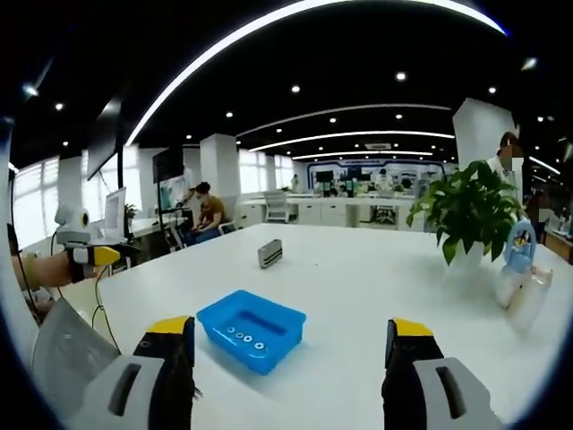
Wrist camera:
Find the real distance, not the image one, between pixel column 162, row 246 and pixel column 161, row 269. 2.1 m
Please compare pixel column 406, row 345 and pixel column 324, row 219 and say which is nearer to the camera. Pixel column 406, row 345
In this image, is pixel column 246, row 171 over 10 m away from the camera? No
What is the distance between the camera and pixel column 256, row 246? 0.8 m
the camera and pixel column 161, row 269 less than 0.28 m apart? No
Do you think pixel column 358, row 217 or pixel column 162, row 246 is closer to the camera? Pixel column 162, row 246
